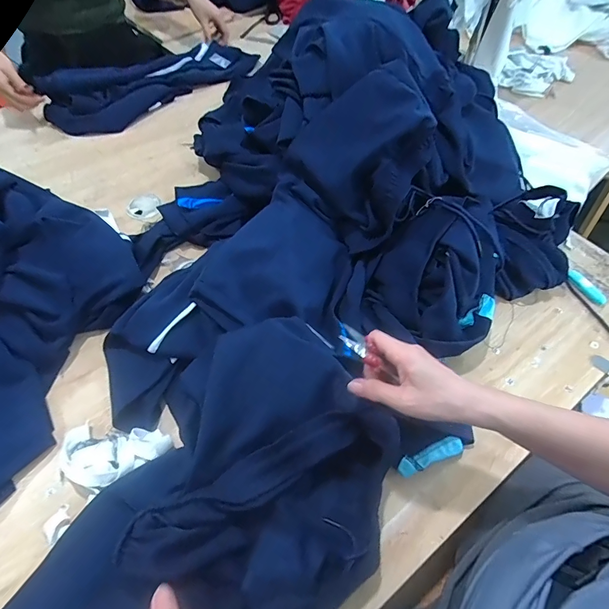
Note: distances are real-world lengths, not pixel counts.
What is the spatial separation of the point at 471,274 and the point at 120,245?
19.97 inches

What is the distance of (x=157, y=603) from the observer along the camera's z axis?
280mm

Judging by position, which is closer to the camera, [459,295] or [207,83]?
[459,295]

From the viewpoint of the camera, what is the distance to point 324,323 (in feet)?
1.740

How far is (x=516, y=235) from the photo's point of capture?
584 mm

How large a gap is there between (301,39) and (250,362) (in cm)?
51.3

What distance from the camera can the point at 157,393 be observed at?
0.504 m

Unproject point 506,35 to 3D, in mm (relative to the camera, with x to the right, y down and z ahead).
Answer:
(464, -618, 868)

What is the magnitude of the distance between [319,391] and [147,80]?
800mm

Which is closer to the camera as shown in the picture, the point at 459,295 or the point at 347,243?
the point at 459,295

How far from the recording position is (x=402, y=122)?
515 millimetres

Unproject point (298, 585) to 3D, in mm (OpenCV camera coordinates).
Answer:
(-5, 243, 327)

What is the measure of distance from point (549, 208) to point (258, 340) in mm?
453

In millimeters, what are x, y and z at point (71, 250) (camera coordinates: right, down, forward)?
(-325, -75, 527)

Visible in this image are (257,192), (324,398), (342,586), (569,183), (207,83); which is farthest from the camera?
(207,83)

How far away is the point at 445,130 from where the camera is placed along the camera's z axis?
593 millimetres

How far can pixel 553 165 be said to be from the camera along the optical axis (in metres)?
0.769

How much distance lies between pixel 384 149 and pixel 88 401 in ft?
1.716

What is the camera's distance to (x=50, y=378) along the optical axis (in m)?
0.497

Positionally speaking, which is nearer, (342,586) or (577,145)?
(342,586)

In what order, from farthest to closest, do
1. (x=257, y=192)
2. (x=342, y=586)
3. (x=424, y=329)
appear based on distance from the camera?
(x=257, y=192) → (x=424, y=329) → (x=342, y=586)

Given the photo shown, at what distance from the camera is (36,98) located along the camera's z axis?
77.0 cm

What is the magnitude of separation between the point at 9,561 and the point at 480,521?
52.1 cm
